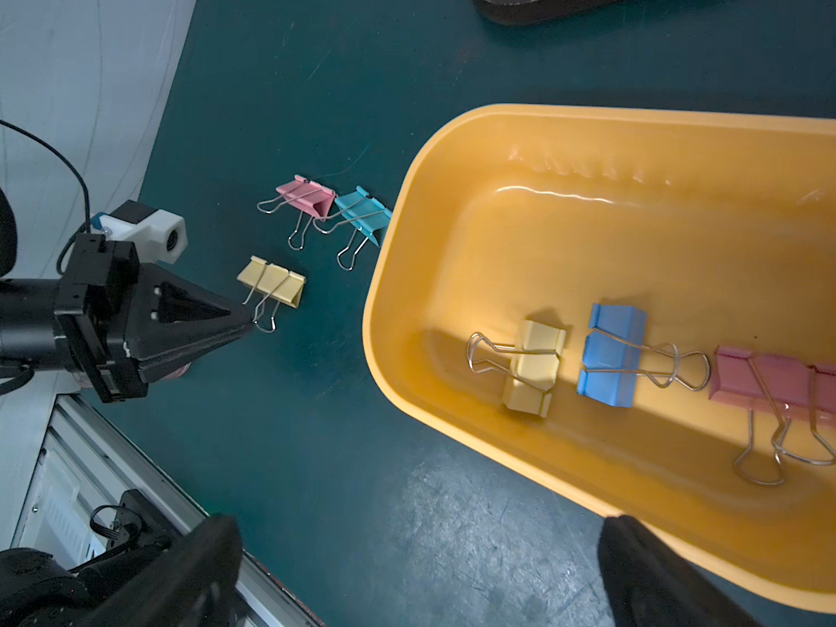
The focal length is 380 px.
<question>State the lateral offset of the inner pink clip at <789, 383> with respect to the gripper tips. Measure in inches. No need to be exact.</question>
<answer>Maybe 7 in to the right.</answer>
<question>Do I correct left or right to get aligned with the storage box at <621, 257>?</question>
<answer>The answer is right.</answer>
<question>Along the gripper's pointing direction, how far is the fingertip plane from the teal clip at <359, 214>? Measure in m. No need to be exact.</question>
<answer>0.27 m ahead.</answer>
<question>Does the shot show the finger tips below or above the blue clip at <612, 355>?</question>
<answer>The finger tips appear below the blue clip at <612, 355> in the shot.</answer>
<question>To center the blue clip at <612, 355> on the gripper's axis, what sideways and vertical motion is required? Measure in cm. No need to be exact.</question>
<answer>The alignment correction needed for the blue clip at <612, 355> in the end effector's frame is 11 cm to the right and 2 cm down.</answer>
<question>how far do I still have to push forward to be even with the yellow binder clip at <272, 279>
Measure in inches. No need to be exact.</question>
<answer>About 10 in.</answer>
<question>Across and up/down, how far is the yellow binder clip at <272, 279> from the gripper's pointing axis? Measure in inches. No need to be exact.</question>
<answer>Move the gripper 5 in to the left and 1 in down.</answer>
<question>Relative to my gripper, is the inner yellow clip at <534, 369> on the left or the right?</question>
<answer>Should be right.</answer>
